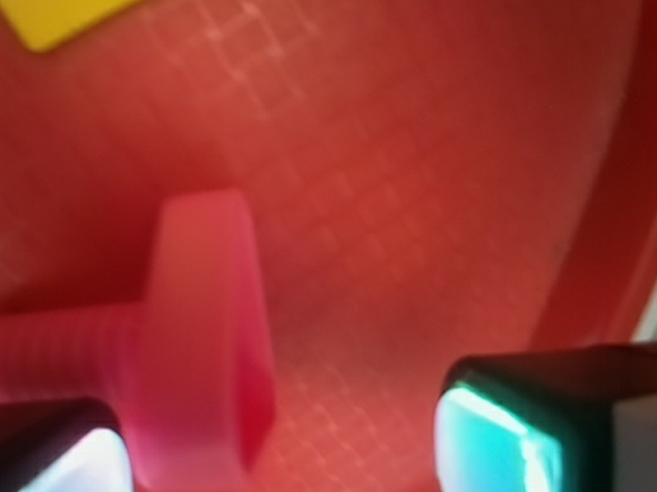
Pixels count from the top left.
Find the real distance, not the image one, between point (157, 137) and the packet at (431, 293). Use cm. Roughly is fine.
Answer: can't see any packet
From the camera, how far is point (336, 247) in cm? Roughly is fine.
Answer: about 9 cm
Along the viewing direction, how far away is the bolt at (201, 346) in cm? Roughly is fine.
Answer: about 5 cm
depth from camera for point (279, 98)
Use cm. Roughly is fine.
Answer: about 8 cm
